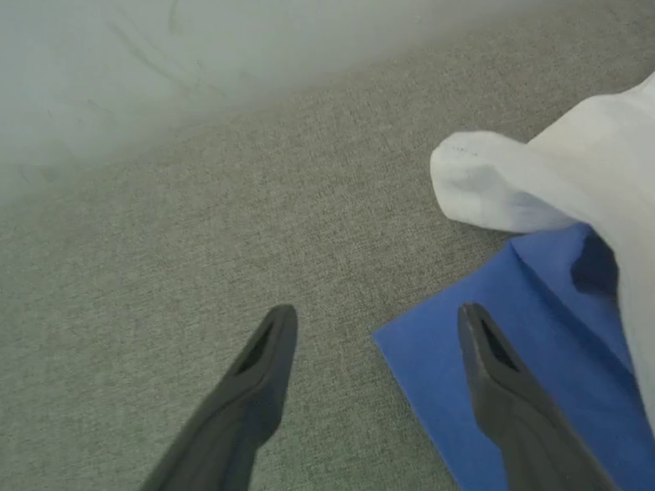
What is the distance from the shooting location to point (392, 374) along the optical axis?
0.496 ft

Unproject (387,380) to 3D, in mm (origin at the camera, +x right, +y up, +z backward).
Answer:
(22, -50, -151)

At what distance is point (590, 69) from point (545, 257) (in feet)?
0.348

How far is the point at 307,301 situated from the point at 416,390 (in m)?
0.060

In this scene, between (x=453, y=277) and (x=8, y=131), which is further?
(x=8, y=131)

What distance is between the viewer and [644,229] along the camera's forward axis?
0.547 feet

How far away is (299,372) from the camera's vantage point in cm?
16.3

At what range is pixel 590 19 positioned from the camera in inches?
8.23

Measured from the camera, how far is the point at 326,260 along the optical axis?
18.3 centimetres

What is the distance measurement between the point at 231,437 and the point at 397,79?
0.659 ft

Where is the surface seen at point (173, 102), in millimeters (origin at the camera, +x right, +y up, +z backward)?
(-123, 115, -358)

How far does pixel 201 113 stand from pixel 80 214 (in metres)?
0.155

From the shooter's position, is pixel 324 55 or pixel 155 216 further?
pixel 324 55

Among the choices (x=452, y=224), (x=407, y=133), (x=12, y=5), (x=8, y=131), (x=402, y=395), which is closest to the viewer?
(x=402, y=395)

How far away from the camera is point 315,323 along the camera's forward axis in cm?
17.1

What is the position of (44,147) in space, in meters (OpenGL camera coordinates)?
(-0.239, 0.083, -0.388)

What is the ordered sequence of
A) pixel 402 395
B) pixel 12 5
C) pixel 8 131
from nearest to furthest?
pixel 402 395
pixel 12 5
pixel 8 131

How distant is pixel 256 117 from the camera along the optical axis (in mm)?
245

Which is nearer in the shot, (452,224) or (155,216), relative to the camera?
(452,224)

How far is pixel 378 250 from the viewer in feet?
0.584

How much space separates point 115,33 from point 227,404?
0.297 meters

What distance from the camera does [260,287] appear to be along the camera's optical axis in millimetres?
187

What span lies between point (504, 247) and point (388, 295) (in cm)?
5.7
